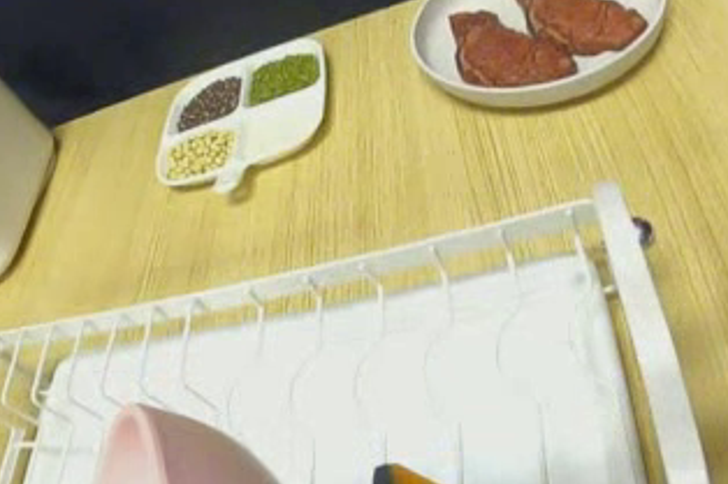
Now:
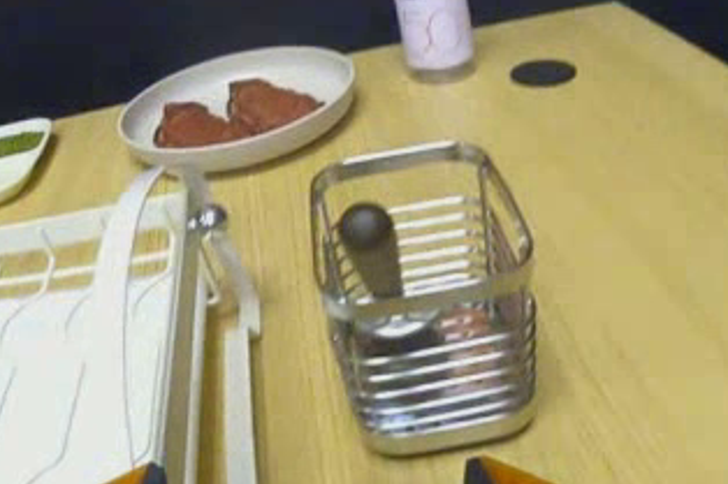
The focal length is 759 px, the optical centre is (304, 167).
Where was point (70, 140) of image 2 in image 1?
[348, 62]
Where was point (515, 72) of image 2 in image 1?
out of view
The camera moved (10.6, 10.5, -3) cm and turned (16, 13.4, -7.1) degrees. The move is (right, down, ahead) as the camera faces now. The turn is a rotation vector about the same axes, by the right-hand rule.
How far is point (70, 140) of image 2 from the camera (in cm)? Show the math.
Same point in image 1: (348, 62)
Lens distortion: too large to triangulate
Depth ≈ 66.4 cm
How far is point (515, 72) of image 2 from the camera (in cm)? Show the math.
Same point in image 1: out of view, so can't triangulate
Depth ≈ 59.3 cm
